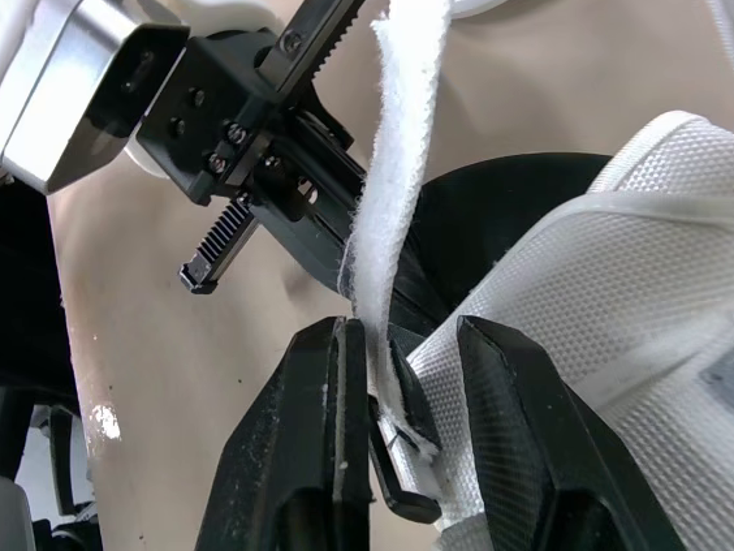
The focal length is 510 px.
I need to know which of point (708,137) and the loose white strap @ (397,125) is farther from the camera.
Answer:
point (708,137)
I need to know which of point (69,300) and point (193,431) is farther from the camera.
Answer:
point (69,300)
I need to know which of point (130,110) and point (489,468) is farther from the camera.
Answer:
point (130,110)
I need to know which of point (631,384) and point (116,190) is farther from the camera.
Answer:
point (116,190)
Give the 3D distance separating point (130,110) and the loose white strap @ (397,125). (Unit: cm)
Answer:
around 7.6cm
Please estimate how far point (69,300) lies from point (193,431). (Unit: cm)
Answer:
around 14.0cm
